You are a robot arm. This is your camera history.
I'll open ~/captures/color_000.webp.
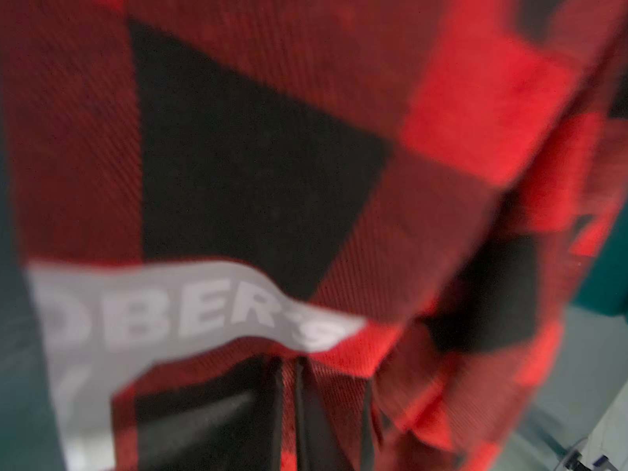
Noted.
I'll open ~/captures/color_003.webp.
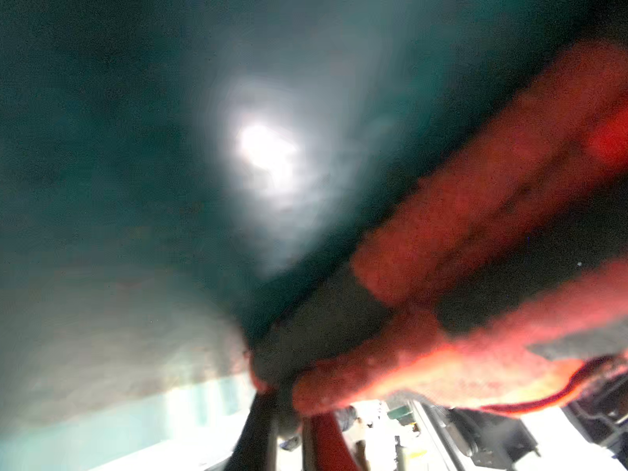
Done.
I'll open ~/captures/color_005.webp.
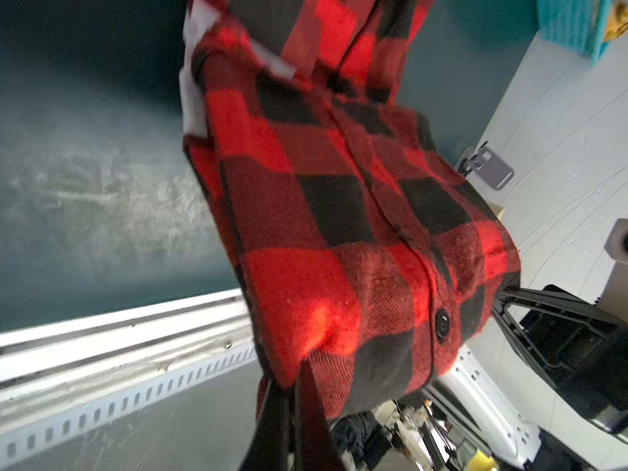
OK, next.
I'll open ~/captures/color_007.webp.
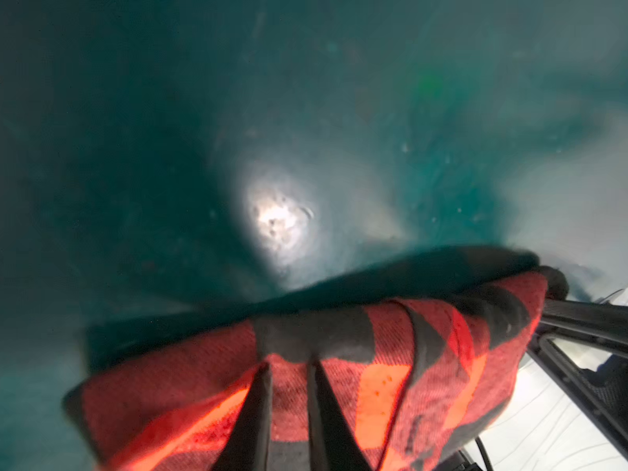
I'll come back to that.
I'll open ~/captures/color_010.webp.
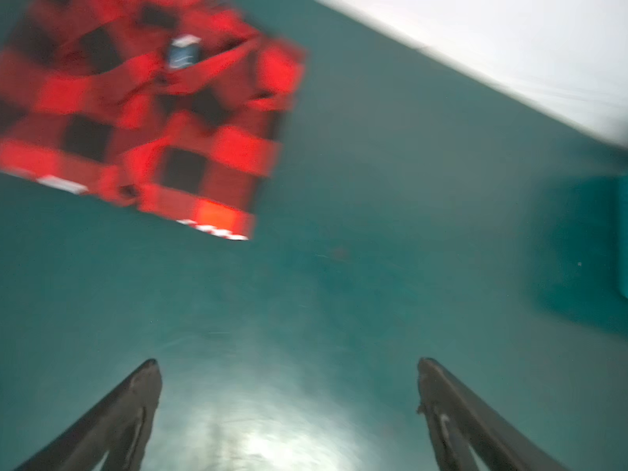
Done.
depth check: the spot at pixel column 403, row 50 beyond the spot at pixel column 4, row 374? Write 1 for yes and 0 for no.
1
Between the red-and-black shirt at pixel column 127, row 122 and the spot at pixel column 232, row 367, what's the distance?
Around 0.233 metres
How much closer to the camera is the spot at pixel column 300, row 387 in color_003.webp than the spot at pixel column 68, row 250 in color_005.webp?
0.089 metres
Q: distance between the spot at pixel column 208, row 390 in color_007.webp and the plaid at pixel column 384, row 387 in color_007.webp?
Around 0.066 metres
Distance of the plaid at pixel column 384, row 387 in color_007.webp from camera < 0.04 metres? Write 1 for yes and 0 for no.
0
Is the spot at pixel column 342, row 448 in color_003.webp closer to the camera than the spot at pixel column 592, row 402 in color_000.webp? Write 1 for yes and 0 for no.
1
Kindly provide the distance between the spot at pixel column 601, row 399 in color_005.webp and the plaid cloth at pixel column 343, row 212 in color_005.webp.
Around 0.234 metres
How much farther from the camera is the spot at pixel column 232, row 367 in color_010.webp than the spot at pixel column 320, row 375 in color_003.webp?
0.195 metres
